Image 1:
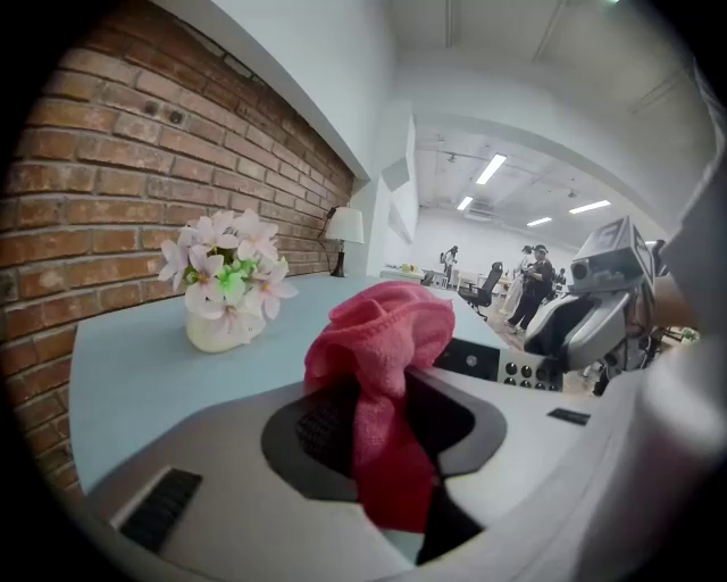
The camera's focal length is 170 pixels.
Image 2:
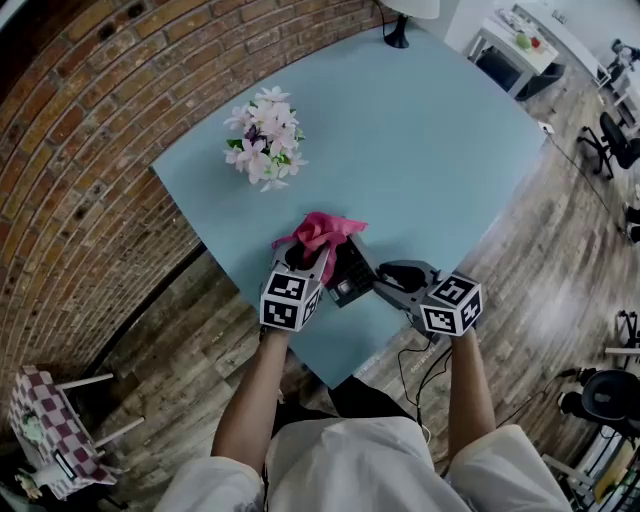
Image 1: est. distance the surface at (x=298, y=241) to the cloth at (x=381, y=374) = 75.7 centimeters
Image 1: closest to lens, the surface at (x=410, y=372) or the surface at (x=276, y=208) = the surface at (x=410, y=372)
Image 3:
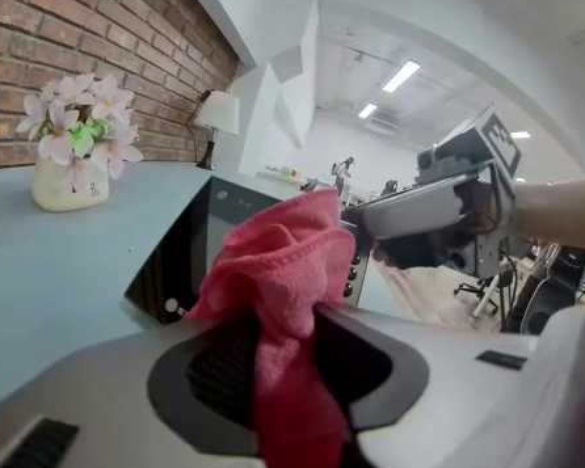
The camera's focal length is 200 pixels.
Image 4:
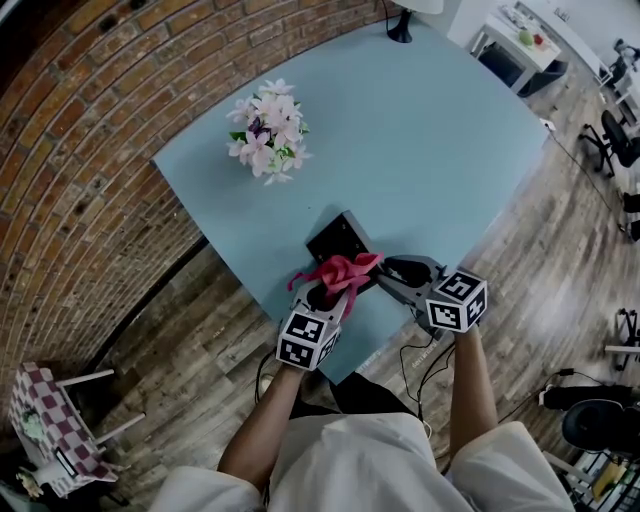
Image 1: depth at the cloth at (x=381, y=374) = 8.8 centimeters
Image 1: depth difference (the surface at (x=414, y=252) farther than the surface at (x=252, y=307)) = 420.2 centimeters
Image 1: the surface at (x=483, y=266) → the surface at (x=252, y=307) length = 498.8 centimeters
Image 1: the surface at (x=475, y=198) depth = 376.3 centimeters
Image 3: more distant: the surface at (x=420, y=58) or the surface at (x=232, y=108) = the surface at (x=420, y=58)
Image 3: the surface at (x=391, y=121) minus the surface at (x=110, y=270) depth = 382.5 centimeters
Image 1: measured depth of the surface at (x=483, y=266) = 407.1 centimeters
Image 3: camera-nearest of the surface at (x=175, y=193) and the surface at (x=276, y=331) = the surface at (x=276, y=331)
